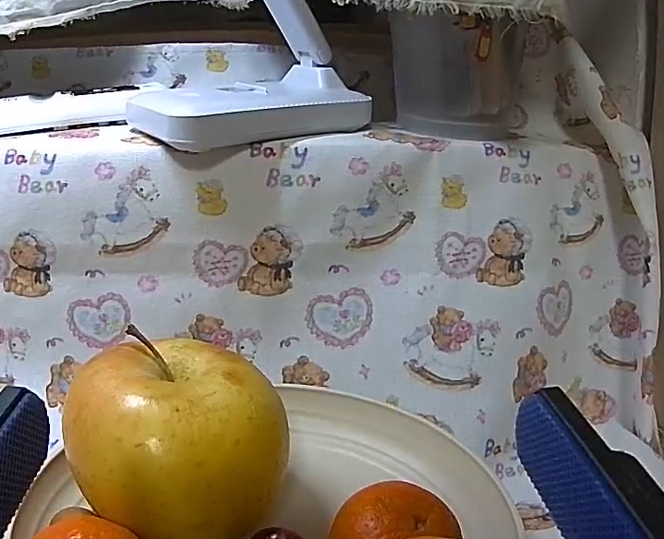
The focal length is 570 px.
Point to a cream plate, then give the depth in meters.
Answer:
[404,436], 0.264 meters

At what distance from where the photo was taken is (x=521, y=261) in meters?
0.31

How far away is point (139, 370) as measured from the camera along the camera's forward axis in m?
0.20

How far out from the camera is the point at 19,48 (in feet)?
1.14

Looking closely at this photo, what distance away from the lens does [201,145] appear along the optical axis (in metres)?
0.27

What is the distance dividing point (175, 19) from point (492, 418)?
345mm

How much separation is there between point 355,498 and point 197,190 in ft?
0.56

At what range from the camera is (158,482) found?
0.563 feet

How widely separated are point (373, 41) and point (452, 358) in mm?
198

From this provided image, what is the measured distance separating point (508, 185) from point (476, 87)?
59 mm

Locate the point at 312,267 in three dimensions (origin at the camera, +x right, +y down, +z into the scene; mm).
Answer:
(-10, -1, 306)

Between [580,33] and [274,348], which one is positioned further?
[580,33]

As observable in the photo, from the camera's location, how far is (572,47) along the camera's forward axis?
0.32m

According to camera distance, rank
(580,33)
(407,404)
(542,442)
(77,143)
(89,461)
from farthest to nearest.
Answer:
(580,33), (407,404), (77,143), (89,461), (542,442)

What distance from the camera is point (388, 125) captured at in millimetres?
342

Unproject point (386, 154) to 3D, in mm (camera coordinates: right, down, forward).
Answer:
(30, -61, 300)

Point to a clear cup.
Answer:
[455,76]

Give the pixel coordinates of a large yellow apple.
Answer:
(178, 440)

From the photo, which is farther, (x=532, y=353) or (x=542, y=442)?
(x=532, y=353)

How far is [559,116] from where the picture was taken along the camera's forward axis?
369mm
